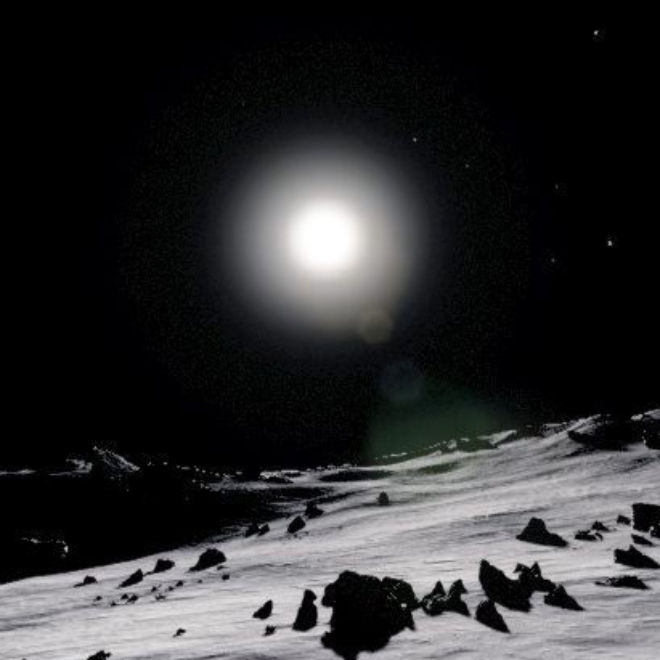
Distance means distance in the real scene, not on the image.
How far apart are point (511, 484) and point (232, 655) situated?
68738mm

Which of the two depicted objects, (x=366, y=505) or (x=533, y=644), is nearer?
(x=533, y=644)

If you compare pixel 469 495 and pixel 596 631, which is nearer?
pixel 596 631

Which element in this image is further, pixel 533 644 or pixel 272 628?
pixel 272 628

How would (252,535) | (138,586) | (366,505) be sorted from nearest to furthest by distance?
1. (138,586)
2. (252,535)
3. (366,505)

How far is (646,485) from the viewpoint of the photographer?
42315 mm

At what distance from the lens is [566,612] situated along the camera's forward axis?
10.8 meters

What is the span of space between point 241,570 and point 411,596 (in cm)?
2047

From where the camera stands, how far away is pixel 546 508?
3829 cm

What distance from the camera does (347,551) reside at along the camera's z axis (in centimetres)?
3288

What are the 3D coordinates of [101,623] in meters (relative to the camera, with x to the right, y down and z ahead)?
(-7.53, 10.05, 17.85)

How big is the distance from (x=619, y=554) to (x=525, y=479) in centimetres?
6147

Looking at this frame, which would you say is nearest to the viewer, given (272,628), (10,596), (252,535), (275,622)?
(272,628)

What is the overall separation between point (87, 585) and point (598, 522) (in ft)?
111

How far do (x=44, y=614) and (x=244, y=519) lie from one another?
54108 mm

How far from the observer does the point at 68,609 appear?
24.7m

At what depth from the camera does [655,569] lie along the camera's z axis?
15.1 meters

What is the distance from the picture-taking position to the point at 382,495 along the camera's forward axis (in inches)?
2902

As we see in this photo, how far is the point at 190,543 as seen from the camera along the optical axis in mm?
67070

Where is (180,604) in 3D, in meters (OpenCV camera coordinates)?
(-5.67, 10.87, 20.35)

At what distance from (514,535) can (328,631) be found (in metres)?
21.9

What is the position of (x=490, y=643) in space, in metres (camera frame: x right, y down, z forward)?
(3.04, 5.93, 9.06)

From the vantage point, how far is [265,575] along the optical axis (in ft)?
88.5
